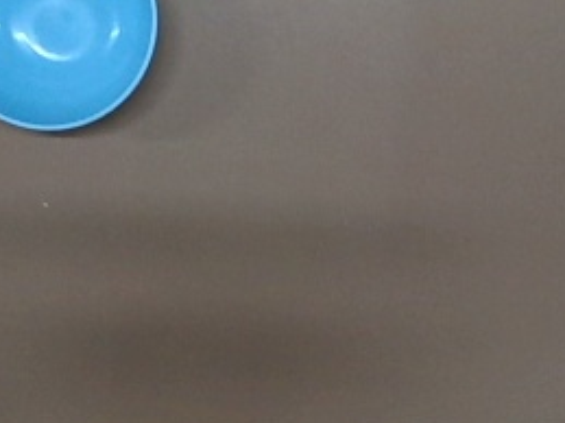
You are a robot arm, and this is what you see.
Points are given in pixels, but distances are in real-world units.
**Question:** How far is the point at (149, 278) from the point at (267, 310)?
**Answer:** 85 mm

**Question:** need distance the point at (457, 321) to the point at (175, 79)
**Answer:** 259 mm

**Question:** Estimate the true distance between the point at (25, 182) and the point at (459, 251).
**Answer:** 304 mm

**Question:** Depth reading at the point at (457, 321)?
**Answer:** 607 mm

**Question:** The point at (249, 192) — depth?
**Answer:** 581 mm

